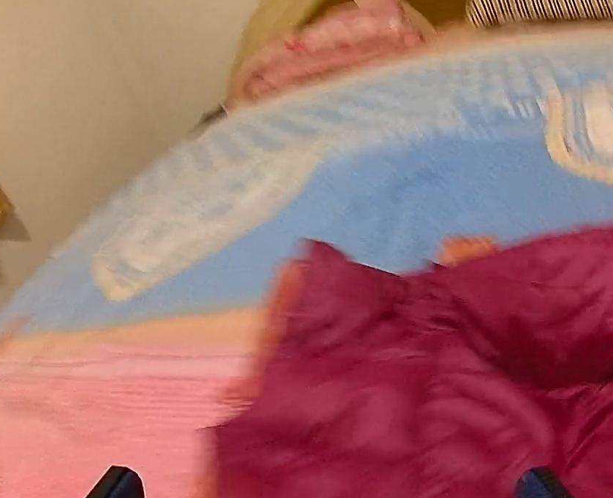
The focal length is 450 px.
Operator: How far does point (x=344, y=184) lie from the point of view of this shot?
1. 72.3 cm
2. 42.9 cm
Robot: 2
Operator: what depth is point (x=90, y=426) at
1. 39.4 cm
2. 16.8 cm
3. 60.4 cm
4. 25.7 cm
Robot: 4
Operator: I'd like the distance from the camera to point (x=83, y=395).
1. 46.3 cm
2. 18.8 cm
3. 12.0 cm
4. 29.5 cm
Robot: 4
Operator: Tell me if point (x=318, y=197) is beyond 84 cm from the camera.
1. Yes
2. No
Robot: 2
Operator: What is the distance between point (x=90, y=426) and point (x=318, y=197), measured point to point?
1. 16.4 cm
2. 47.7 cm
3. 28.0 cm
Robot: 3
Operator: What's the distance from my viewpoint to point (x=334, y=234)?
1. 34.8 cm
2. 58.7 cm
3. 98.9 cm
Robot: 1
